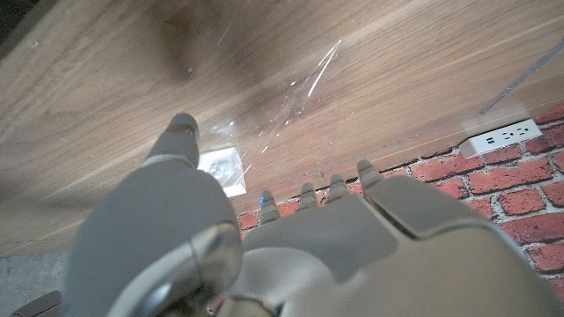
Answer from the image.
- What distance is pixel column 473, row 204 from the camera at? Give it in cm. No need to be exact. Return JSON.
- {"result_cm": 59}
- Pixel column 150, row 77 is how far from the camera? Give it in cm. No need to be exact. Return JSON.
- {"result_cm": 15}
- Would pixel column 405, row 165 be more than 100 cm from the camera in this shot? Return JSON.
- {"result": false}
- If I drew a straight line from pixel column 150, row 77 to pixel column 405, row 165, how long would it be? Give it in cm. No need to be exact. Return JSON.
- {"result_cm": 75}
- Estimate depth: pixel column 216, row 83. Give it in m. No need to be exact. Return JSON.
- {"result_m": 0.17}
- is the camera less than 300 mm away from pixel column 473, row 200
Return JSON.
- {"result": false}
